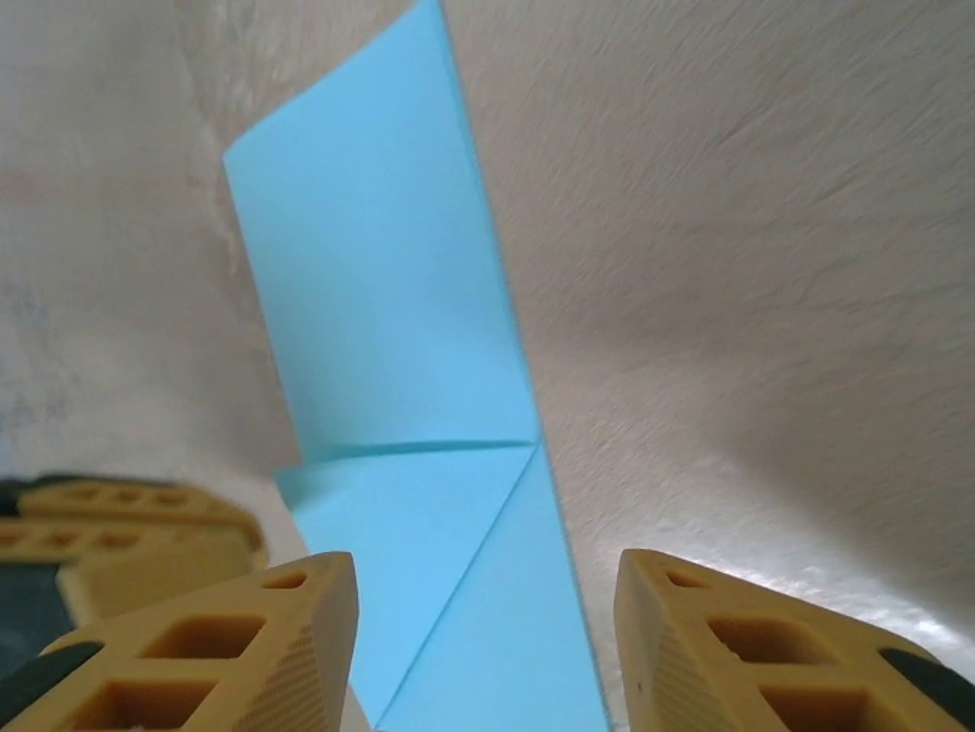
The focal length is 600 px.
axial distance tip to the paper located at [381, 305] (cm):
8.0
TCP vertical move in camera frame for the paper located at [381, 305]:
up
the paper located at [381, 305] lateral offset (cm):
left by 2.9
